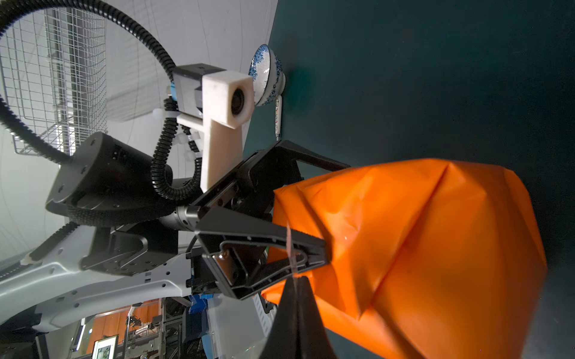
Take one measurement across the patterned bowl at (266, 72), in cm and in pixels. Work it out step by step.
Physical size ≈ 11.2 cm
Edge pixels: (261, 45), (272, 101)
Apparent size = √((272 − 261)² + (101 − 45)²) = 57 px
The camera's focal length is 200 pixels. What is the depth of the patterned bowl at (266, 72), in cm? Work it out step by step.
Depth = focal length × physical size ÷ apparent size = 200 × 11.2 ÷ 57 = 39.3 cm
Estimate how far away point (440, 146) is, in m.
0.191
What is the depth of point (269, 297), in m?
0.152
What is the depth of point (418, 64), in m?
0.214
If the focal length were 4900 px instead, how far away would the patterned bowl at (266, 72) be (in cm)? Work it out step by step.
Depth = focal length × physical size ÷ apparent size = 4900 × 11.2 ÷ 57 = 962.8 cm
